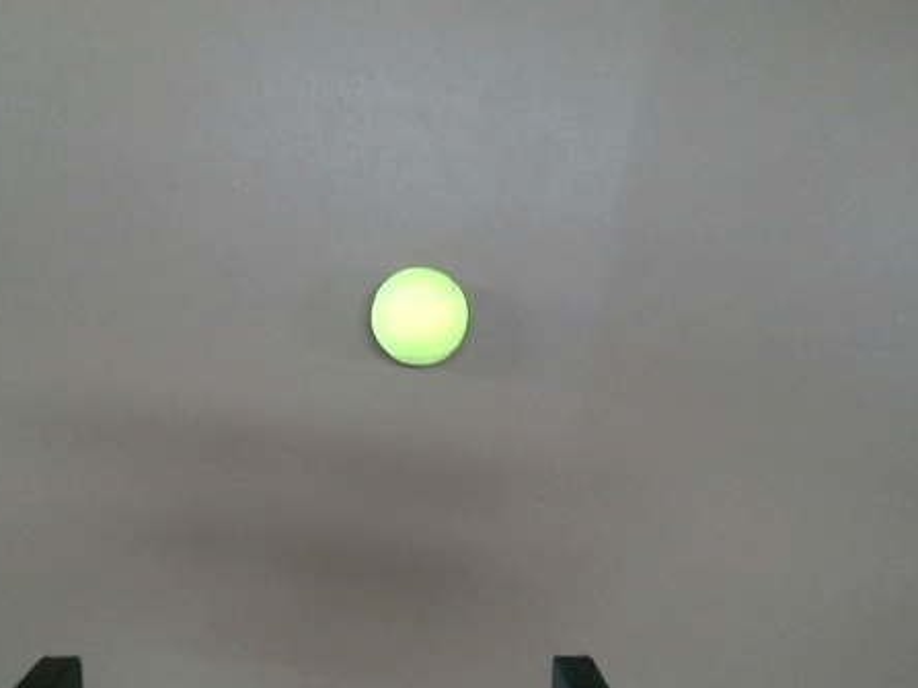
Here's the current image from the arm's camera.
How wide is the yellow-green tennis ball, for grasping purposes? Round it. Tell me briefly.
Probably around 6 centimeters.
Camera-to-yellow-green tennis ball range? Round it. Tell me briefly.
Around 53 centimeters.
